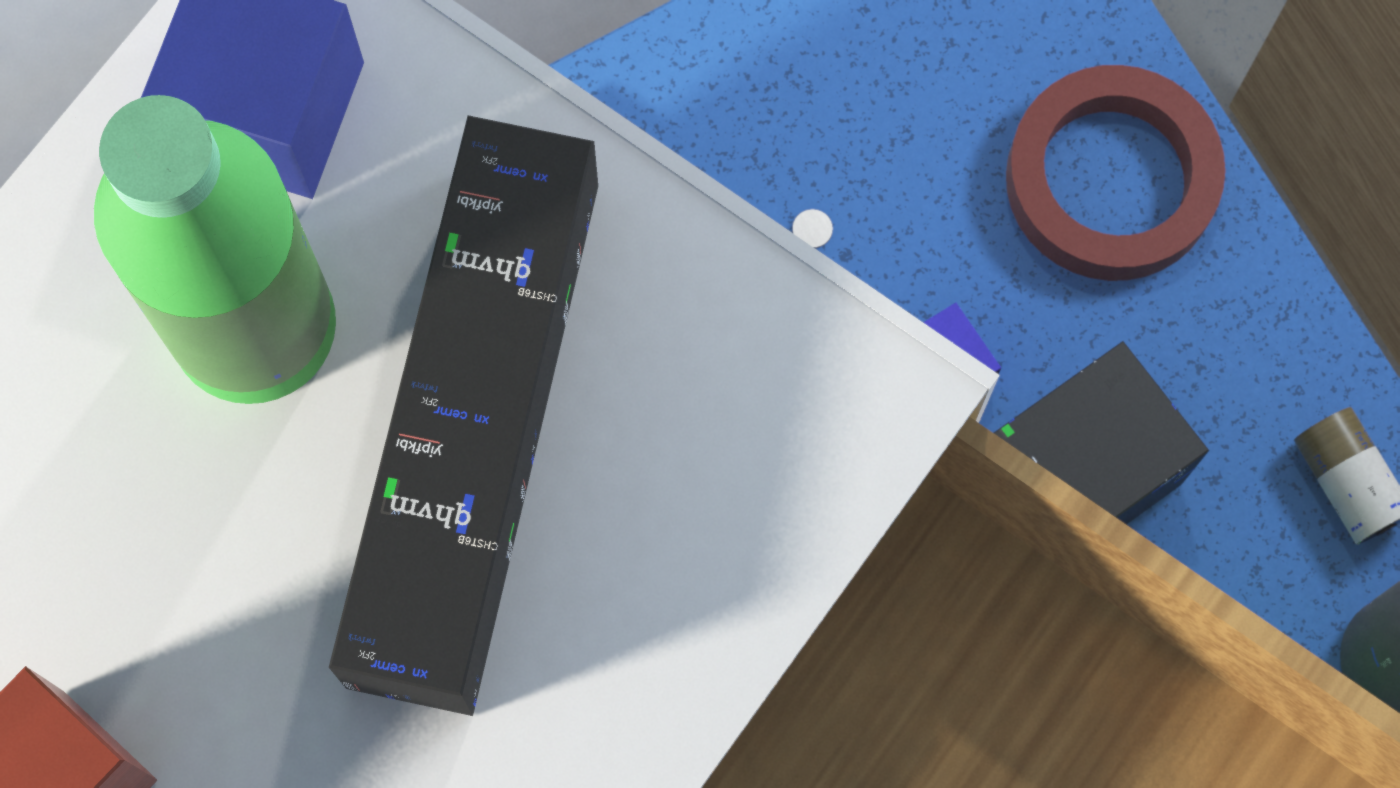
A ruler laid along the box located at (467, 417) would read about 0.18 m.
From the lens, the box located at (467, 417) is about 0.82 m away.
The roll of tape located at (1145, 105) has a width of 0.11 m.
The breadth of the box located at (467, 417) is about 0.05 m.
